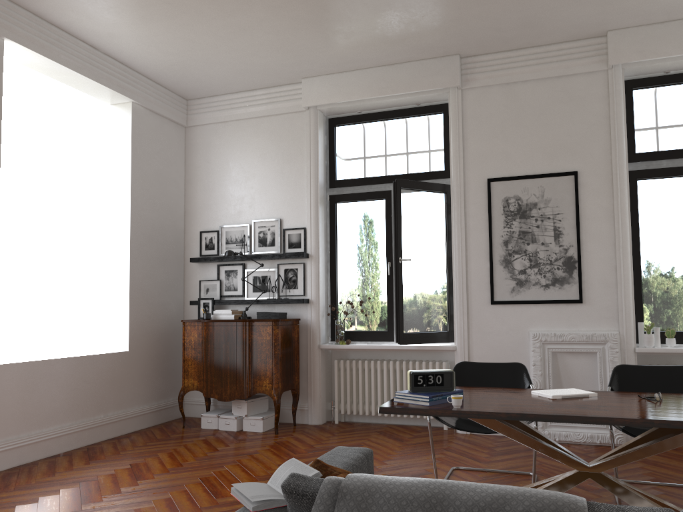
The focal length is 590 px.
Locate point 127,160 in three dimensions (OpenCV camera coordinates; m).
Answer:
(-2.38, -1.21, 6.59)

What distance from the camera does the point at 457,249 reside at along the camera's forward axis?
20.6 ft

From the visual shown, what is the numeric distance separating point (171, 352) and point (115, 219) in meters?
1.72

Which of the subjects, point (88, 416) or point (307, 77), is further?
point (307, 77)

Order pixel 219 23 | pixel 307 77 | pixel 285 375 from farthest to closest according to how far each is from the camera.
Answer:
pixel 307 77, pixel 285 375, pixel 219 23

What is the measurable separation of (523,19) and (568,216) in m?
1.94

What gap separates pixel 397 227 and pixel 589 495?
3.14m

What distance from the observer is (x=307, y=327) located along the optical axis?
683 cm

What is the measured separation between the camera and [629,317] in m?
5.68

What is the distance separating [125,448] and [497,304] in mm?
3942

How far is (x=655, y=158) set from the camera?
19.5 feet

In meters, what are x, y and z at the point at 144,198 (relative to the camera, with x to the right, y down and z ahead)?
(-2.25, -0.81, 6.76)

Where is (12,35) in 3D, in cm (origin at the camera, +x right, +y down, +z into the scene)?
(-285, -202, 511)

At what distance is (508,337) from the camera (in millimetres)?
6067

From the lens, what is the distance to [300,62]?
21.1ft

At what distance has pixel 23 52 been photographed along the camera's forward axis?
210 inches

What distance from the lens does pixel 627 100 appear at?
606cm

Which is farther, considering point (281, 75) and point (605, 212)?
point (281, 75)

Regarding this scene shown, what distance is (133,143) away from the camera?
662cm

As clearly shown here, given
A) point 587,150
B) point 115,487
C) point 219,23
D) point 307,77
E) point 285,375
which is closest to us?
point 115,487

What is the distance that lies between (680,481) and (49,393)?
5303 mm

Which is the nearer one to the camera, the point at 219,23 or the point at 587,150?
the point at 219,23

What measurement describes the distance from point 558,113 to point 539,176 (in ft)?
2.20
